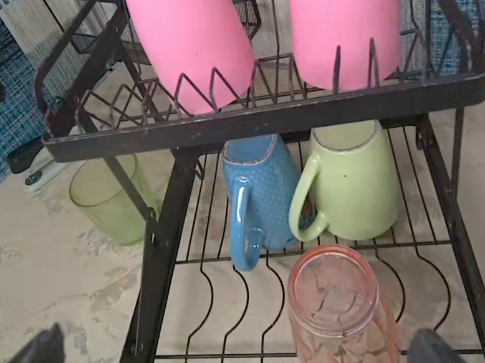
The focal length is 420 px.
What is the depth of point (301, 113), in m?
0.232
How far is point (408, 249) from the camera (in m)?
0.404
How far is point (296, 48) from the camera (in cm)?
31.0
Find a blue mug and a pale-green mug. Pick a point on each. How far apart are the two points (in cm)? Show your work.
Blue mug: pixel (261, 172), depth ≈ 38.2 cm
Pale-green mug: pixel (348, 175), depth ≈ 36.7 cm
Offset in the image plane ≈ 7.5 cm
Depth offset = 38.2 - 36.7 = 1.5 cm
Distance = √(offset in the image plane² + depth offset²) = √(7.5² + 1.5²) = 7.6 cm
